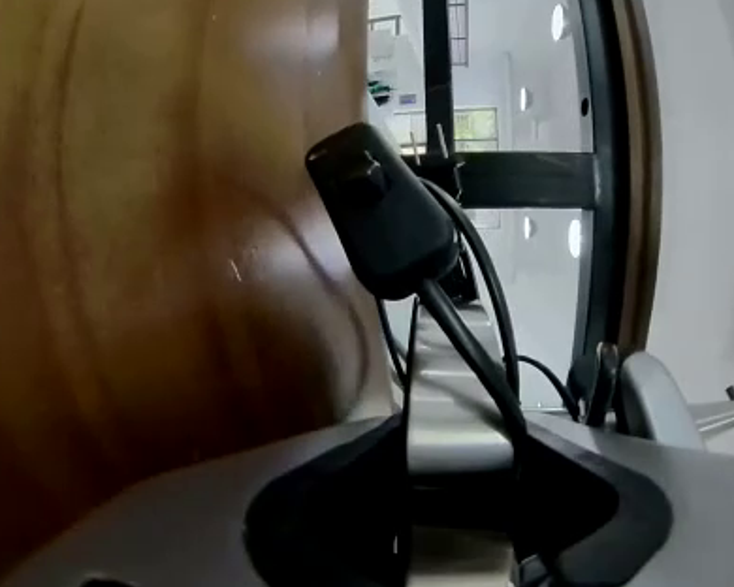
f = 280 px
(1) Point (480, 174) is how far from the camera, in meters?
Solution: Around 0.254 m.
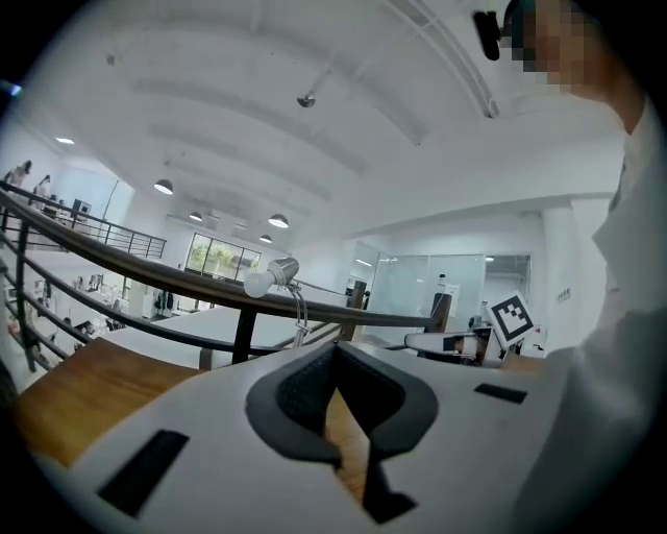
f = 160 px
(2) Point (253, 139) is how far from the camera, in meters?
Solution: Around 2.522 m.
